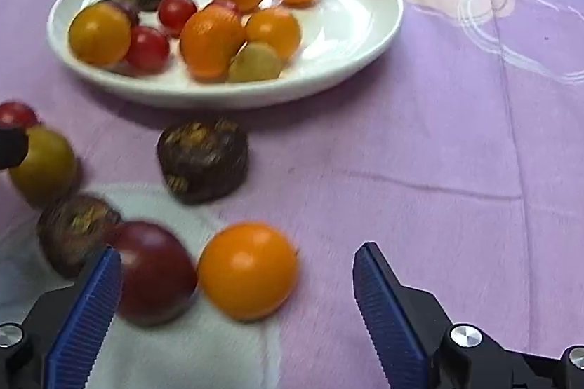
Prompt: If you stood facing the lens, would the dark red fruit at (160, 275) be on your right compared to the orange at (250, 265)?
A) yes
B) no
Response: A) yes

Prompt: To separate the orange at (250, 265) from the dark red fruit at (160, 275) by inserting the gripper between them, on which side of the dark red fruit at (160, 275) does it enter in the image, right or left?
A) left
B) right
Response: B) right

